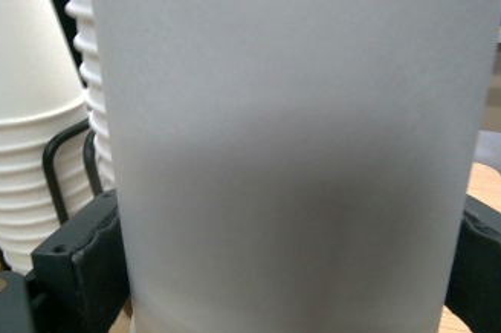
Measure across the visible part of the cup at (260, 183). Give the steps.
Actual span ~ 5.9 cm
Edge pixels: (116, 183), (466, 183)
Apparent span = 466 - 116 = 350 px
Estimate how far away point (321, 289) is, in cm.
5.1
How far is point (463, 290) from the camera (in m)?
0.074
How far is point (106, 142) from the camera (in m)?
0.171
